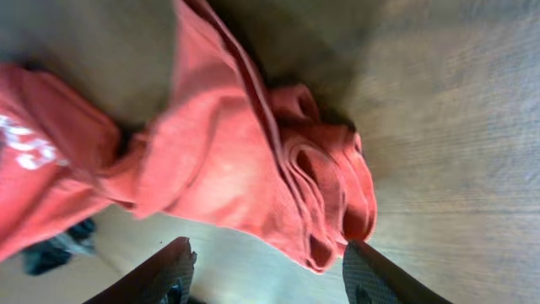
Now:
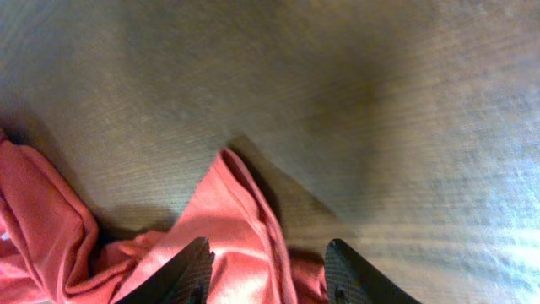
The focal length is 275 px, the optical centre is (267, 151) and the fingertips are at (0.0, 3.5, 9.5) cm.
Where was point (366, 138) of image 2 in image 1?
out of view
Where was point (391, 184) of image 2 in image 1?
out of view
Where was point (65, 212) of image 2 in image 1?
[89, 121]
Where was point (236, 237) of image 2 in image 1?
[219, 84]
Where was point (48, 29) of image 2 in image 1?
out of view
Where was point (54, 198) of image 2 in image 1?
[78, 112]
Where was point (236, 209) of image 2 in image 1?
[209, 50]
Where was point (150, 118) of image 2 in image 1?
out of view
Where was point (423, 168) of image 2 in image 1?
out of view
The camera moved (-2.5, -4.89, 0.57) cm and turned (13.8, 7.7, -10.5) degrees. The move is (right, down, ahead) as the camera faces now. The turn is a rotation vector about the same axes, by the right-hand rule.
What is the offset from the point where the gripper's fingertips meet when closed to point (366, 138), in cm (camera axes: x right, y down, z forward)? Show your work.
In image 1: out of view, so can't triangulate
Depth by eye: about 9.4 cm
Right of the camera = (x - centre x) * depth / focal length = (366 - 267) * 9.4 / 275 = 3.4 cm
Down from the camera = (y - centre y) * depth / focal length = (138 - 151) * 9.4 / 275 = -0.4 cm
From the fingertips = (right, down, depth) - fingertips = (3.4, -0.4, 9.4) - (0.0, 3.5, 9.5) = (3.4, -3.9, -0.1) cm
Would closing now pinch that exact spot? no
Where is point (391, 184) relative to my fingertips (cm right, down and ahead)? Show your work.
In image 1: out of view, so can't triangulate
Depth by eye: about 9.5 cm
Right of the camera = (x - centre x) * depth / focal length = (391 - 267) * 9.5 / 275 = 4.3 cm
Down from the camera = (y - centre y) * depth / focal length = (184 - 151) * 9.5 / 275 = 1.1 cm
From the fingertips = (right, down, depth) - fingertips = (4.3, 1.1, 9.5) - (0.0, 3.5, 9.5) = (4.3, -2.4, 0.0) cm
Would closing now pinch that exact spot? no
